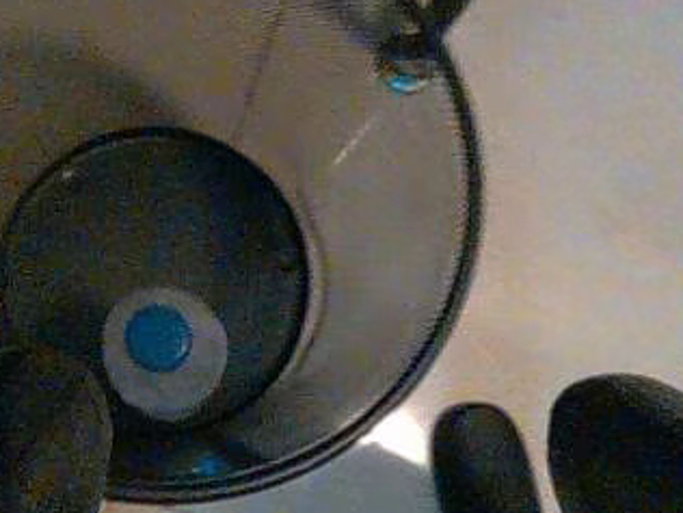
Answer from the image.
is point <158, 163> further away than 30 centimetres from cam
Yes
Can you tell how far point <679, 87> is from the camera? Use centimetres. No need to be exact. Leave out the unit.
65
the depth at point <556, 224>? Use centimetres. No need to be exact. Leave out the unit.
62
How far off is point <660, 163> from whoever took this picture? Use centimetres. No need to be exact. Leave out the unit.
64
depth from camera for point <584, 397>
Use centimetres. No need to be exact. Leave out the unit.
10
I want to know how far point <173, 146> is from the camera. Use centimetres. No need to be exact. Leave out the unit.
57
Let me know whether point <612, 505> is farther from the camera than 6 centimetres.
Yes
